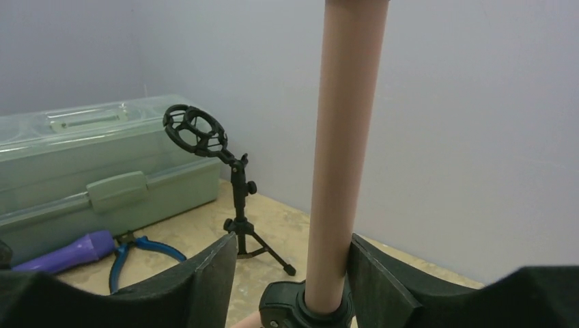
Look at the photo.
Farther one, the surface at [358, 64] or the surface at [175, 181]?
The surface at [175, 181].

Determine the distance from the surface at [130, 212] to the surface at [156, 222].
~2.8 in.

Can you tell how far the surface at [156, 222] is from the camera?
~24.2 in.

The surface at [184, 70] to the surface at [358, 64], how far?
~28.9 in.

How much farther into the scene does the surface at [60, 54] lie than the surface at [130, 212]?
~3.5 in.

